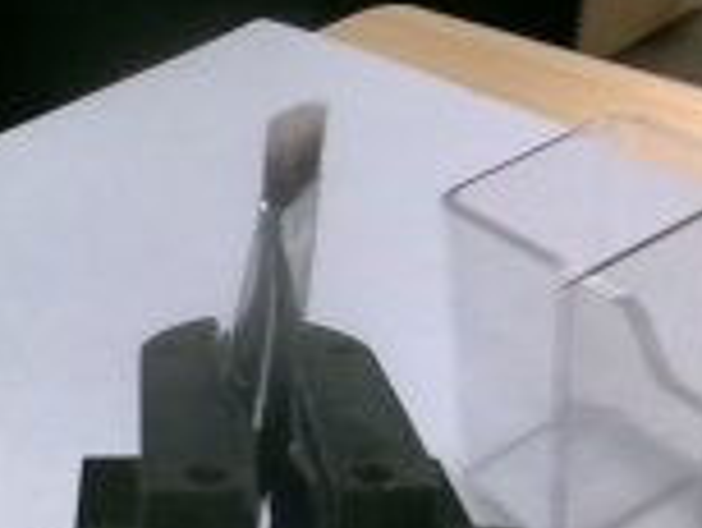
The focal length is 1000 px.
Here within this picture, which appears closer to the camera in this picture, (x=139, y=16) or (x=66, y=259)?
(x=66, y=259)

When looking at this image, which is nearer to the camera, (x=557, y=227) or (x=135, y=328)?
(x=557, y=227)

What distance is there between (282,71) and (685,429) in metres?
0.408

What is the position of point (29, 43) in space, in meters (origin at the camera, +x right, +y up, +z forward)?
(-0.300, 0.207, 0.911)

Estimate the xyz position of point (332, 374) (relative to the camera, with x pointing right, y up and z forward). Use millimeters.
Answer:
(-2, -11, 97)

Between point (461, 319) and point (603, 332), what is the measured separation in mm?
54

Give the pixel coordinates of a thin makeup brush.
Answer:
(291, 227)

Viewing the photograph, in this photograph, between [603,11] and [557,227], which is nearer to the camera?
[557,227]

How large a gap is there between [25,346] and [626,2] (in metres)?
1.746

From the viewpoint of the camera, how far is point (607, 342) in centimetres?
22.7

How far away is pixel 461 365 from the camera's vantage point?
28.6 centimetres

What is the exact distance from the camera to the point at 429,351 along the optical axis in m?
0.367

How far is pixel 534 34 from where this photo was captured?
1.381m

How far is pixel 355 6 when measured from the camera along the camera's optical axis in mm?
1152

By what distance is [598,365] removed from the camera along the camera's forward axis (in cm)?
23.3

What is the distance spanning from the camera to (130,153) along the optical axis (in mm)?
523

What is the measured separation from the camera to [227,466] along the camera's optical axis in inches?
3.13

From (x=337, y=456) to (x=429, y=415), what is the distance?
0.860ft
